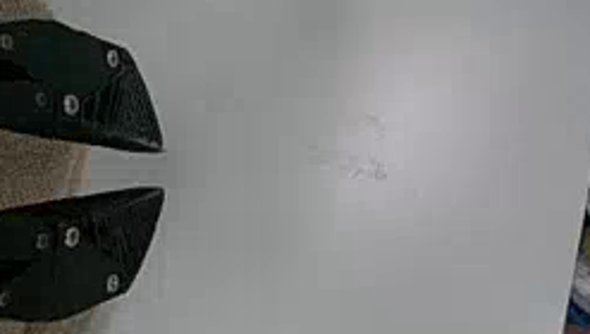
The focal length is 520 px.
Q: I need to know which is nearer the camera, the point at column 555, row 194 or the point at column 163, row 77.
(A) the point at column 163, row 77
(B) the point at column 555, row 194
A: A
Q: From where this photo was taken, how far away is the point at column 223, row 44?
(A) 6 inches
(B) 12 inches
(C) 3 inches
(D) 24 inches
A: B
Q: Need depth of the point at column 505, row 3 from the camera.
(A) 30 inches
(B) 13 inches
(C) 20 inches
A: C
